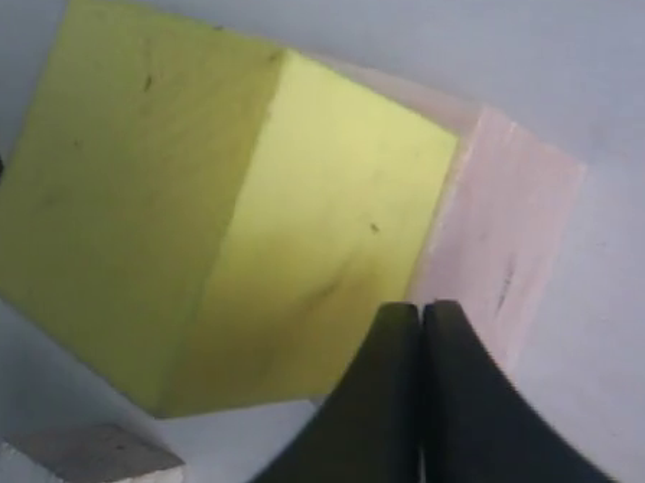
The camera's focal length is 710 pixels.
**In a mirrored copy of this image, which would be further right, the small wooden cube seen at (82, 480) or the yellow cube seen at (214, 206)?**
the small wooden cube

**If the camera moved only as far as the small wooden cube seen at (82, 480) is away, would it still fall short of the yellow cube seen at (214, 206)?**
no

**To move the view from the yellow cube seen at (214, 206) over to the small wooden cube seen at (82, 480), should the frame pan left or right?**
left

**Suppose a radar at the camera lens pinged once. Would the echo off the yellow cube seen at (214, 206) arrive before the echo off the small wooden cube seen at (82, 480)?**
yes

